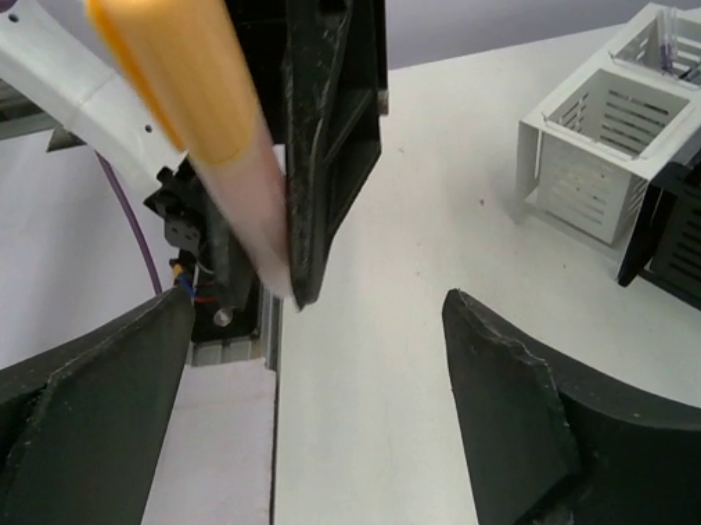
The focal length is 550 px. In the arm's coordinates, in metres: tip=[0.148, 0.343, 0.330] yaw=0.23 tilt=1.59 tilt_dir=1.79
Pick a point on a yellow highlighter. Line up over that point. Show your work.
Yellow highlighter: at (155, 6)
Where the gripper would land: (316, 302)
Error right in the image ≈ -0.003 m
Error up in the image ≈ -0.005 m, ignoring height (the point only appears above the landing spot because of the viewpoint)
Image right, in the arm's axes = (cos(yaw), sin(yaw)) = (cos(0.23), sin(0.23)) = (0.974, 0.228)
Image up, in the arm's axes = (-sin(yaw), cos(yaw)) = (-0.228, 0.974)
Move = error right · image right + error up · image up = -0.003 · (0.974, 0.228) + (-0.005) · (-0.228, 0.974) = (-0.002, -0.006) m
New position = tip + move = (0.148, 0.343) + (-0.002, -0.006) = (0.146, 0.337) m
Distance to move = √((-0.002)² + (-0.006)²) = 0.006 m
Already lined up (within 0.02 m)? 0.006 < 0.02, so yes
